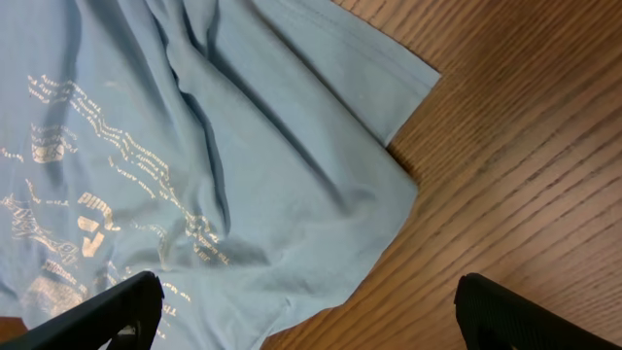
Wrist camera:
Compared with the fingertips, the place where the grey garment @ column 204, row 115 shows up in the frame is higher.
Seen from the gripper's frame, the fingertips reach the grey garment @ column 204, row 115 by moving 7.6 centimeters left, 1.5 centimeters up and 15.3 centimeters forward.
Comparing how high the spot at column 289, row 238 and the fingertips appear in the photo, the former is higher.
